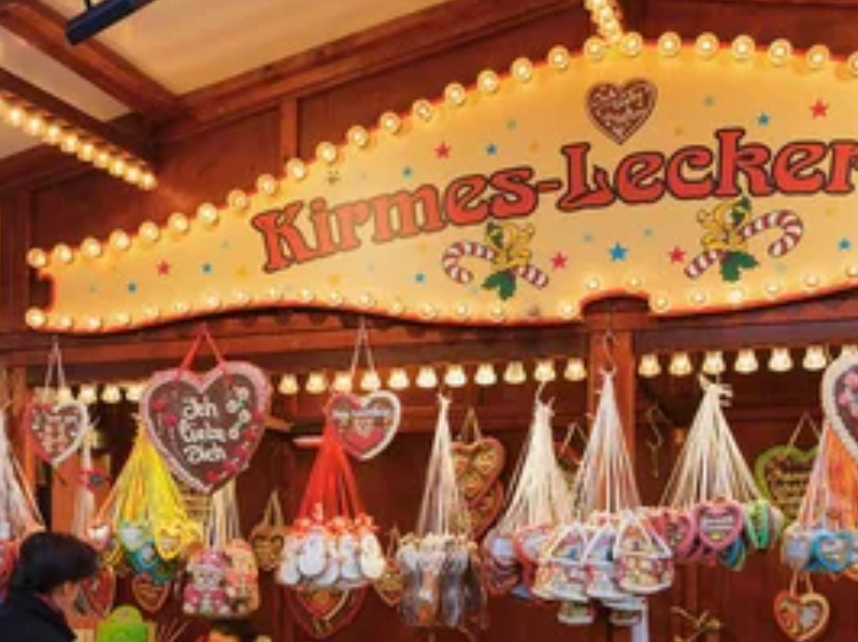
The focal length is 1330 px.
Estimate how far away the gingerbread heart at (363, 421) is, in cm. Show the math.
Opposite edges: (327, 421), (401, 421)
Actual size ≈ 28.4 cm
Size in pixels = 401 - 327 = 74 px
Distance = focal length · actual size / size in pixels = 1330 · 28.4 / 74 = 510.4 cm
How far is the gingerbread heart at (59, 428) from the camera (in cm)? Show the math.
Opposite edges: (58, 399), (58, 465)
Actual size ≈ 27.1 cm
Size in pixels = 465 - 399 = 66 px
Distance = focal length · actual size / size in pixels = 1330 · 27.1 / 66 = 546.1 cm
